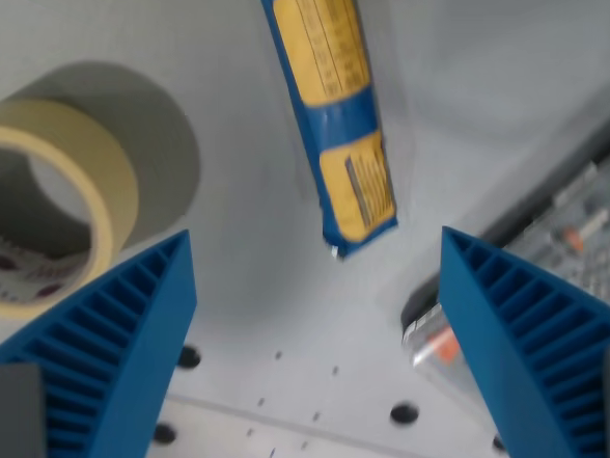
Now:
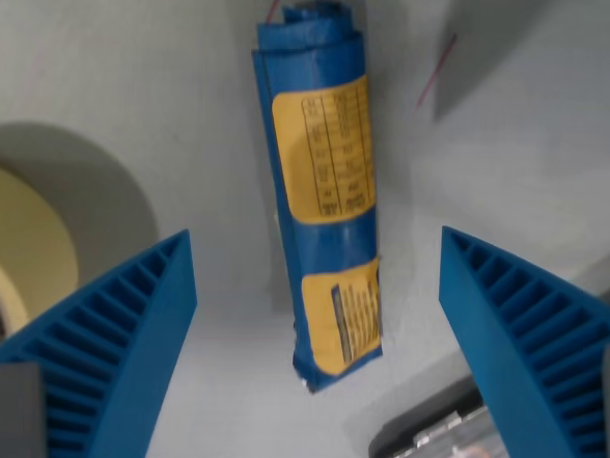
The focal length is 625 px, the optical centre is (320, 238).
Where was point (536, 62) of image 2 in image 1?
out of view
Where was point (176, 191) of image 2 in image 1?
[208, 104]
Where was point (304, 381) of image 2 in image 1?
[334, 250]
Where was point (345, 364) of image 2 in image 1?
[366, 229]
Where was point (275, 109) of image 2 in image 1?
[276, 9]
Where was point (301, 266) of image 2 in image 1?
[316, 144]
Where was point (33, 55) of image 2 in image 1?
[81, 3]
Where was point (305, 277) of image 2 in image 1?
[321, 154]
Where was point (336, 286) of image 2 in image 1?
[348, 157]
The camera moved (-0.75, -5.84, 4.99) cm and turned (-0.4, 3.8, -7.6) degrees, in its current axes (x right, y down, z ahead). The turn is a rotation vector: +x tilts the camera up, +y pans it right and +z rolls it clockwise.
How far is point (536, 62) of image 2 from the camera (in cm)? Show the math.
Same point in image 1: out of view, so can't triangulate
Estimated depth: about 23.9 cm
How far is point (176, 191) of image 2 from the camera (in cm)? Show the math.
Same point in image 1: (208, 104)
Lens distortion: small
Corrected for the turn = (208, 104) rotated by (0.4, -3.8, 7.6) degrees = (184, 81)
Shift in y = 81 - 191 = -110 px
Pixels from centre = 81 - 238 = -157 px
Depth = (focal length * move down - pixels from centre * move ahead) / shift = (625 * (-5.84) - (-157) * 4.99) / (-110) = (-3650 - (-783.43)) / (-110) = -2866.57 / (-110) = 26.1 cm
